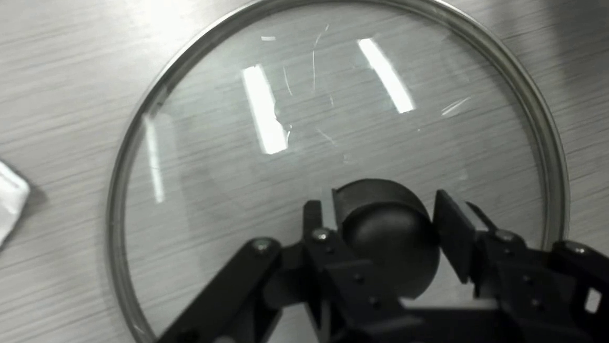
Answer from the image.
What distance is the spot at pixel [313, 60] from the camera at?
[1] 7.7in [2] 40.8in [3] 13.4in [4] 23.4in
1
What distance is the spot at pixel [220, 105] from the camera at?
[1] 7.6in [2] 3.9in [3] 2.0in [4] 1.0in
1
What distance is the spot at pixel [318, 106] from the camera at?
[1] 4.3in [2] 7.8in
2
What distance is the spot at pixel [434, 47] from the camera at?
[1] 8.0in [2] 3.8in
1
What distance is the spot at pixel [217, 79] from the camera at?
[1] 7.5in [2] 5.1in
1
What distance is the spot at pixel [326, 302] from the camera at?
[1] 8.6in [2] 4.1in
2
